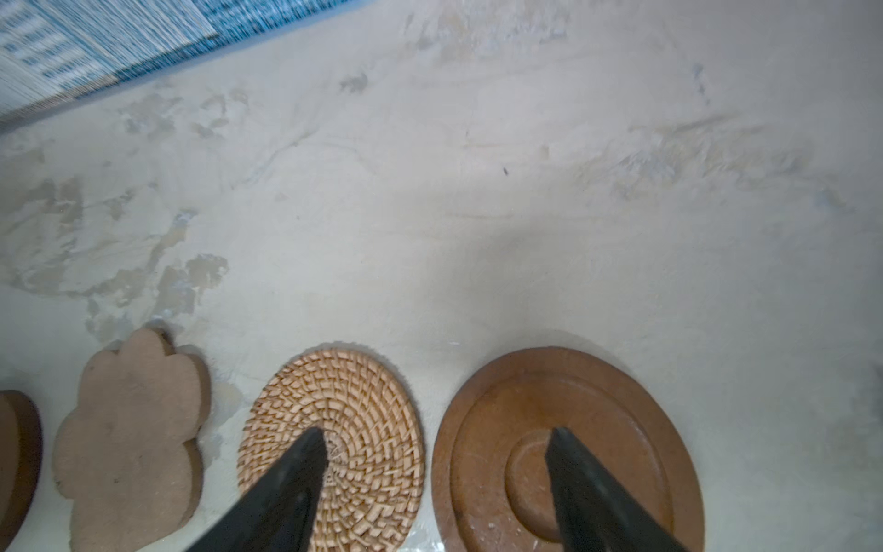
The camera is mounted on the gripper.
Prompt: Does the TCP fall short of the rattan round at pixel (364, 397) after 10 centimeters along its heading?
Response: no

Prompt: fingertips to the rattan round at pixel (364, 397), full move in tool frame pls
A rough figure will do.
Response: You'd move 4 centimeters to the left, 4 centimeters down and 6 centimeters forward.

